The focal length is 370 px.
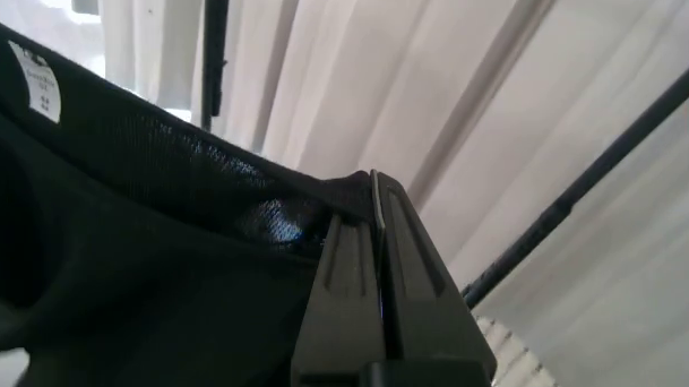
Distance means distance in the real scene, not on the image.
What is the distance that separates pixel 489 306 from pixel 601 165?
2.448 feet

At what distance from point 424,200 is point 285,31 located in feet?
2.199

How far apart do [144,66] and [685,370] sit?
2000mm

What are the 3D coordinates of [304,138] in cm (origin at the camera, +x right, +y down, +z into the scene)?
(-13.7, -18.7, 124.7)

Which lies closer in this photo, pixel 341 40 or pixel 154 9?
pixel 341 40

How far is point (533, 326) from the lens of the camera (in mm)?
1028

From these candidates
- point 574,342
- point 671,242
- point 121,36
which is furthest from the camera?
point 121,36

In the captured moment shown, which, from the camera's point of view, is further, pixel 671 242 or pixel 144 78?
pixel 144 78

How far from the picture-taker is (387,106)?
101.5 centimetres

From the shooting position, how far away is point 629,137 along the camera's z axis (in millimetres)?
423

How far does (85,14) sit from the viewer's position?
176.4 cm

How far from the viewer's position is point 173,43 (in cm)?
138.7

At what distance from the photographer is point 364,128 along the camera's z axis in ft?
3.553

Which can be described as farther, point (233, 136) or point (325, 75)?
point (233, 136)

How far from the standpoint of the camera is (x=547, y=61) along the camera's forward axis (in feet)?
2.495

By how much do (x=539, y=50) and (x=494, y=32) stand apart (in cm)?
10.0

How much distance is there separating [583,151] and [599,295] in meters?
0.369

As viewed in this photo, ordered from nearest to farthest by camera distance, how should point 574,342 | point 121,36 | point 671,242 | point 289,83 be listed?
point 671,242, point 574,342, point 289,83, point 121,36

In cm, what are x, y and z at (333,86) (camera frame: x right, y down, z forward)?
(-3.5, -31.7, 108.4)

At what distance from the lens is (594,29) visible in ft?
2.281

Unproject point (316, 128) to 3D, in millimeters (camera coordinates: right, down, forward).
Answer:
(-94, -212, 1193)

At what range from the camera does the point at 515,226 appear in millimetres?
938

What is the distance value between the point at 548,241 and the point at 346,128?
626mm
